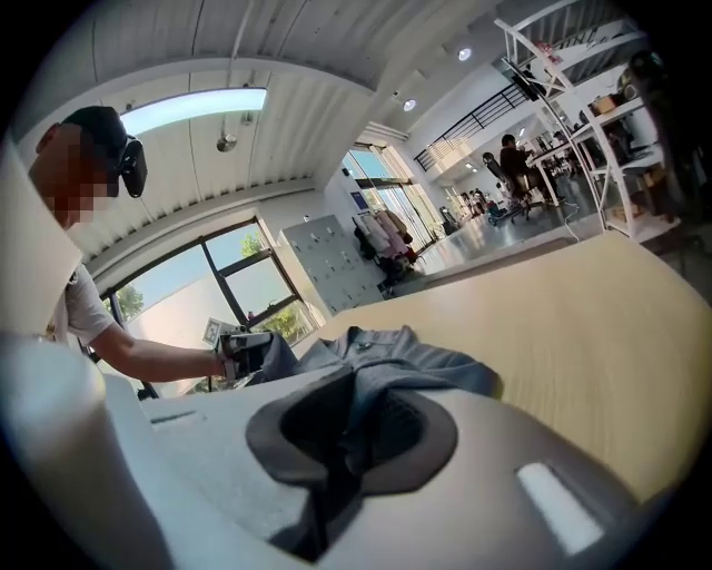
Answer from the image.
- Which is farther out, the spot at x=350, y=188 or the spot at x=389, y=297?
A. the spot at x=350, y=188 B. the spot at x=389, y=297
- A. the spot at x=350, y=188
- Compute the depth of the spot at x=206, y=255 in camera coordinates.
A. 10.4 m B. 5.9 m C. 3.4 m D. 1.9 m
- D. 1.9 m
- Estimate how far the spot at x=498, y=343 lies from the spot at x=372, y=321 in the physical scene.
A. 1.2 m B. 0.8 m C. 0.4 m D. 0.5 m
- C. 0.4 m
